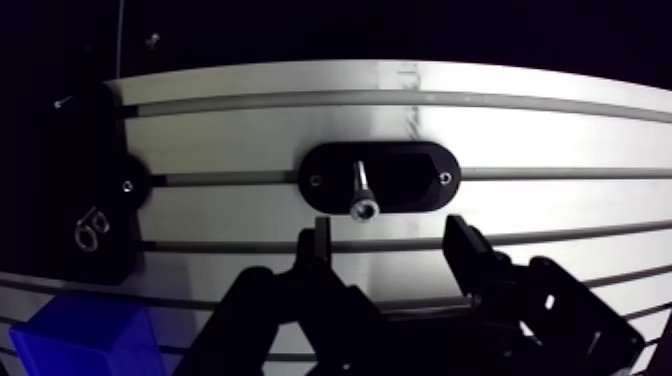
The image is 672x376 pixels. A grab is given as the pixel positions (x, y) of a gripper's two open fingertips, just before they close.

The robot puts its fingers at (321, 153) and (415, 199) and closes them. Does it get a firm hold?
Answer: Yes

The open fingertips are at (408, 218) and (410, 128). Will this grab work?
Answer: Yes

